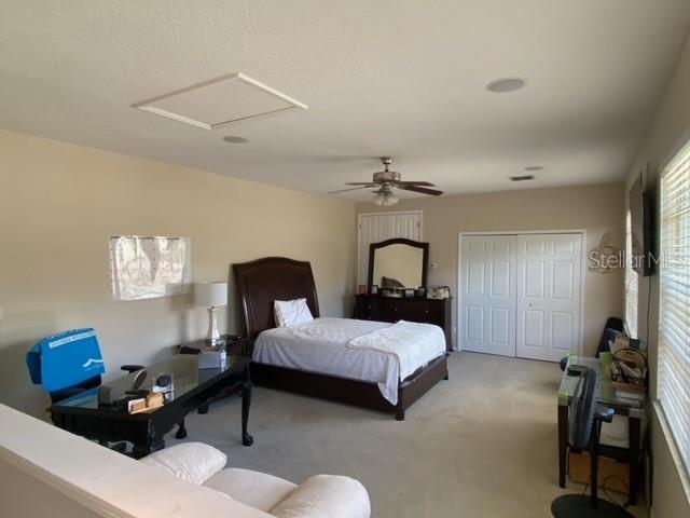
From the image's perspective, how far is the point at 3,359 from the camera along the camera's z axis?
3.07 meters

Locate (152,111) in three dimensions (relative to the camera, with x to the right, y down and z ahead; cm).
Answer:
(-124, -95, 262)

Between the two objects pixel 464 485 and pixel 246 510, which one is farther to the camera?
pixel 464 485

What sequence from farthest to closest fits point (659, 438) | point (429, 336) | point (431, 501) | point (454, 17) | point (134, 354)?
point (429, 336)
point (134, 354)
point (431, 501)
point (659, 438)
point (454, 17)

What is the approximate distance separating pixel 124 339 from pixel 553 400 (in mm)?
4501

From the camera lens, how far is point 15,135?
10.2 ft

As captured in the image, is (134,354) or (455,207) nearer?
(134,354)

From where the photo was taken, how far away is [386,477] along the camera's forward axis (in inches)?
117

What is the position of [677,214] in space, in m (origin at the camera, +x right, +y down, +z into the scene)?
(1.67, -0.22, 2.04)

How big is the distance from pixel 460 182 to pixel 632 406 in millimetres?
3371

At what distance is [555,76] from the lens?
211 cm

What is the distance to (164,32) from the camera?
1690mm

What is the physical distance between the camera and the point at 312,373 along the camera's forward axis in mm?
4477

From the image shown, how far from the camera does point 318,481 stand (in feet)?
5.75

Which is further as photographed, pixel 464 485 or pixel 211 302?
pixel 211 302

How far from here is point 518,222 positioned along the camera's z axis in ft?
20.1

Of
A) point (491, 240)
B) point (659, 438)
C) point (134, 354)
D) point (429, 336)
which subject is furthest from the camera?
point (491, 240)

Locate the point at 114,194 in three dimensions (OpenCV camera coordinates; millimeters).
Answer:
(-2153, -600, 3799)

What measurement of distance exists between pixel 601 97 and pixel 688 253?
113cm

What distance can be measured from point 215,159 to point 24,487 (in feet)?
10.5

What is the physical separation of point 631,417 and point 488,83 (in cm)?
232

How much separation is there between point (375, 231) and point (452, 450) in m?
4.46

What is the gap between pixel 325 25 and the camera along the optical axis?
1.63 meters
